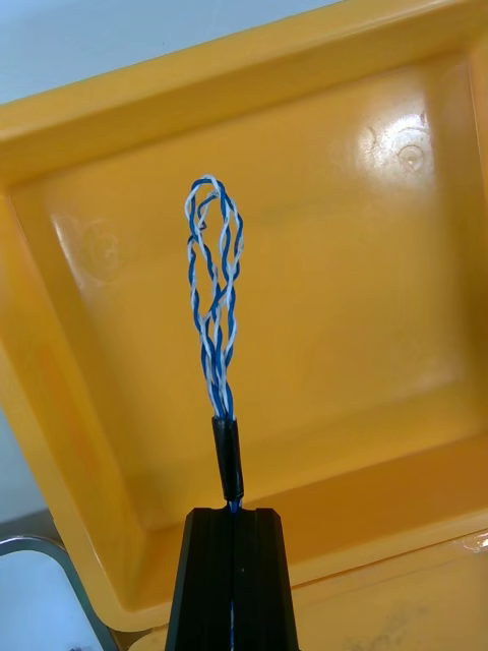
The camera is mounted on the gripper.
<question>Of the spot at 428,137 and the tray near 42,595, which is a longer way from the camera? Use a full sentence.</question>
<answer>Of the two, the spot at 428,137 and the tray near 42,595, the farther is the tray near 42,595.</answer>
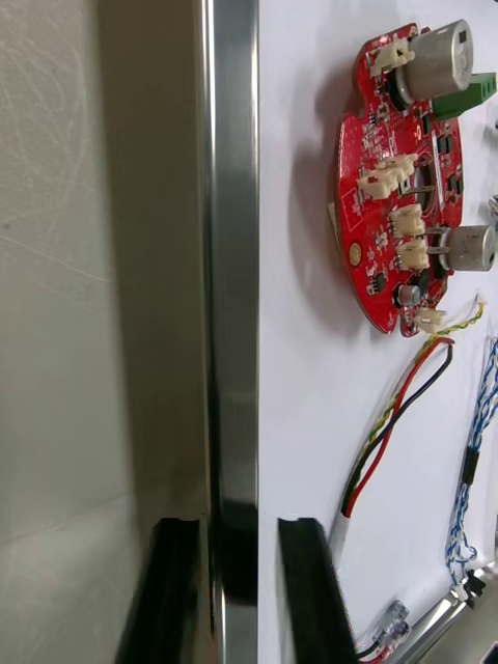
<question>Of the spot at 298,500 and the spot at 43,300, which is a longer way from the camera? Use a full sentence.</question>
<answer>Of the two, the spot at 298,500 and the spot at 43,300, the farther is the spot at 298,500.</answer>
